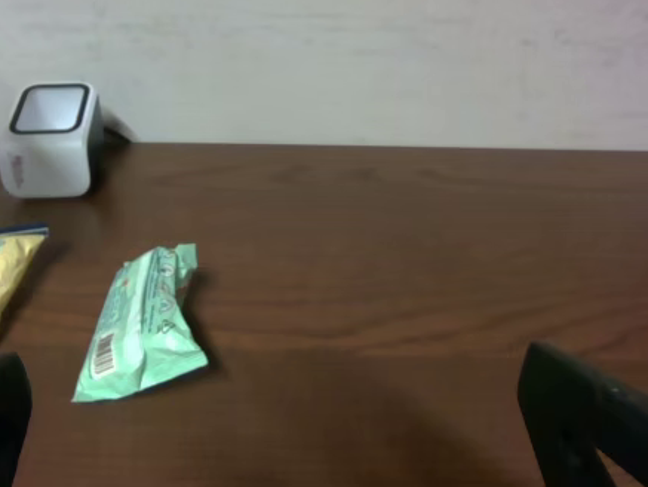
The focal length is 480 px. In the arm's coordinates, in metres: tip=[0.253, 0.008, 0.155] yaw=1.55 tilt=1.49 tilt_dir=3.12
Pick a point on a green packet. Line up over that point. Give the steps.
Green packet: at (146, 352)
Where the gripper would land: below the image
Offset right in the image ≈ -0.072 m
Offset up in the image ≈ 0.140 m
Image right, in the arm's axes = (cos(yaw), sin(yaw)) = (cos(1.55), sin(1.55)) = (0.021, 1.000)
Image up, in the arm's axes = (-sin(yaw), cos(yaw)) = (-1.000, 0.021)
Move = offset right × image right + offset up × image up = -0.072 × (0.021, 1.000) + 0.140 × (-1.000, 0.021) = (-0.142, -0.069) m
Target = tip + move = (0.253, 0.008) + (-0.142, -0.069) = (0.111, -0.061) m
Length of the move = √((-0.142)² + (-0.069)²) = 0.158 m
Lined up to begin with (within 0.02 m)? 0.158 ≥ 0.02, so no
